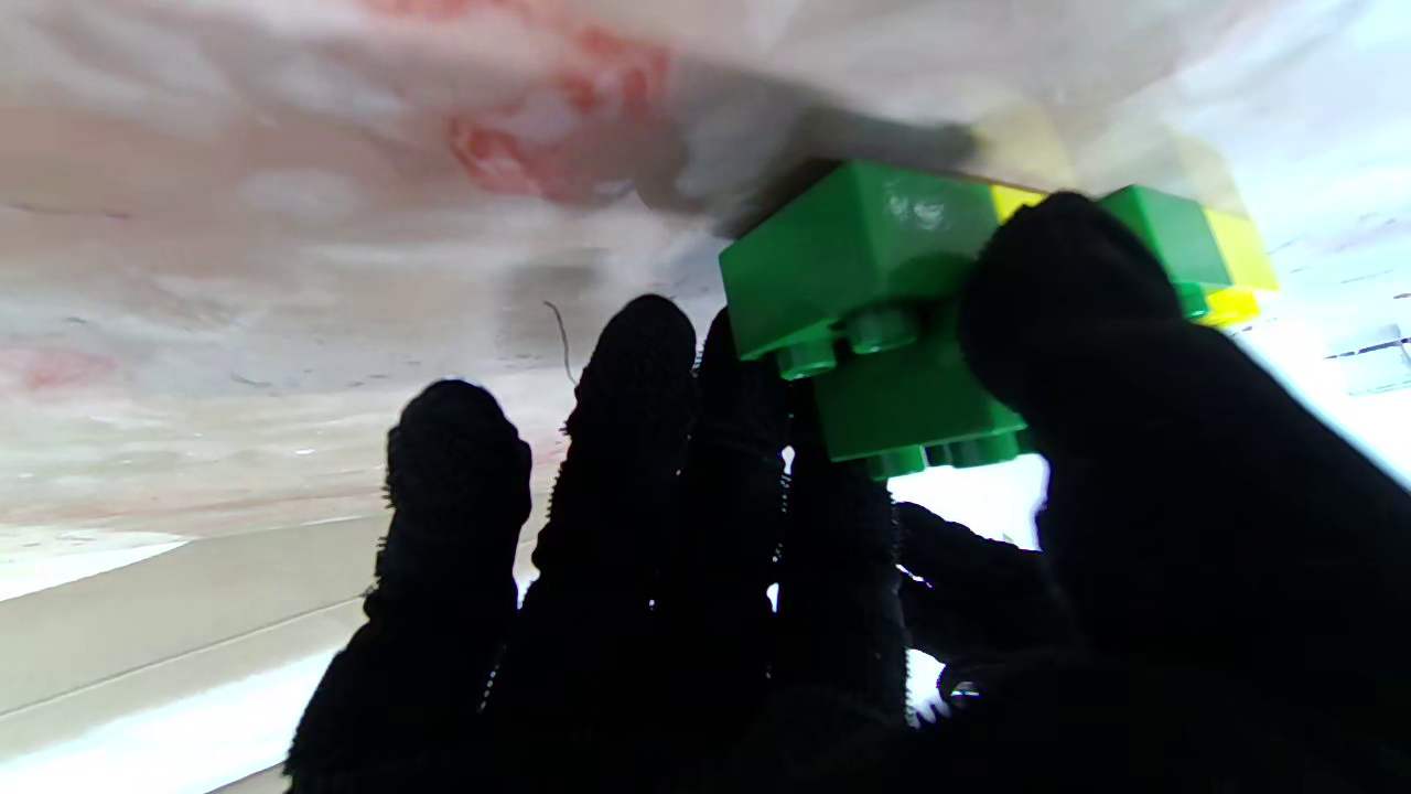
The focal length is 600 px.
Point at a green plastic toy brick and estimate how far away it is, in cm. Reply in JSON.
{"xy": [860, 255], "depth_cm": 7.9}
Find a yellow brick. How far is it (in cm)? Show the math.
Pixel: (1237, 233)
Endpoints: (1227, 214), (1259, 288)
Apparent size = √((1259 − 1227)² + (288 − 214)²) = 81 px
Physical size ≈ 1.8 cm
Depth = focal length × physical size ÷ apparent size = 600 × 1.8 ÷ 81 = 13.3 cm
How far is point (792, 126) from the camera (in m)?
0.08
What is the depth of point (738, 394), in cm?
10.4
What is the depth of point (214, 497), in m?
0.25
